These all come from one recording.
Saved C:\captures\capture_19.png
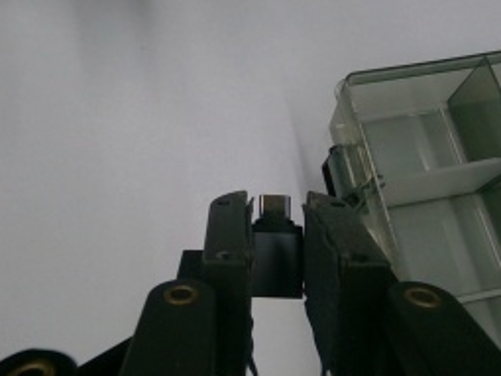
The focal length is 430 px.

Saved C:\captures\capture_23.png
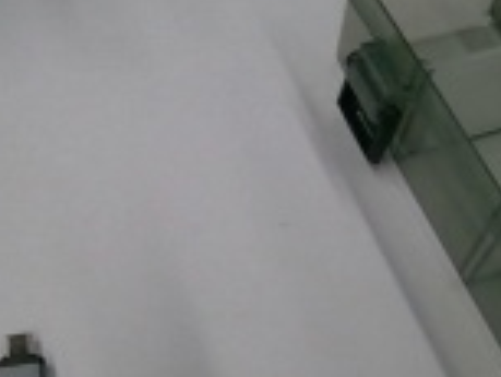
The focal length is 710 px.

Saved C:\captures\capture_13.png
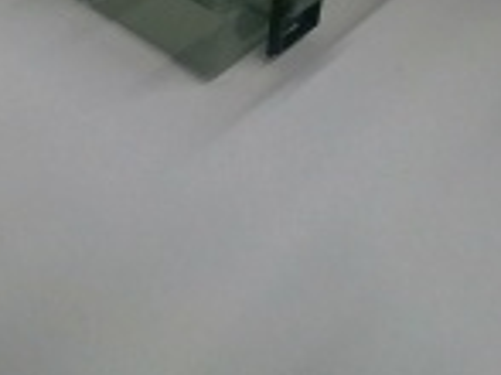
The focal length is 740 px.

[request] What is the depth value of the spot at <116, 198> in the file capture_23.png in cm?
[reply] Roughly 22.7 centimeters.
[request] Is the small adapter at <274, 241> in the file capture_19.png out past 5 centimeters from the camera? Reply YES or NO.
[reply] YES
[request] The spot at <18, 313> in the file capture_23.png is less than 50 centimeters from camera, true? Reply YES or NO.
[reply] YES
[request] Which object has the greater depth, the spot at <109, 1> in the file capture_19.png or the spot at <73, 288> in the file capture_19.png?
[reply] The spot at <109, 1> in the file capture_19.png, I'd say.
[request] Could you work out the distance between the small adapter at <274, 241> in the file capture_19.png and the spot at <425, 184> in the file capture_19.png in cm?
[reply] Somewhere around 11.5 centimeters.
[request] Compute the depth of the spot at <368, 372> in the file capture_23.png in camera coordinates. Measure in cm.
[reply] The camera is 19.9 centimeters from the spot at <368, 372> in the file capture_23.png.
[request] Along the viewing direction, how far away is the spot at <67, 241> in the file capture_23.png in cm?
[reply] Maybe 21.7 centimeters.
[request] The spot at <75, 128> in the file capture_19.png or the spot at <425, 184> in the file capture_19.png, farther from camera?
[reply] The spot at <75, 128> in the file capture_19.png.
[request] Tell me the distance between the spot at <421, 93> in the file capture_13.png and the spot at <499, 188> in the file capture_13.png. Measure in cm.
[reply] About 4.5 centimeters.
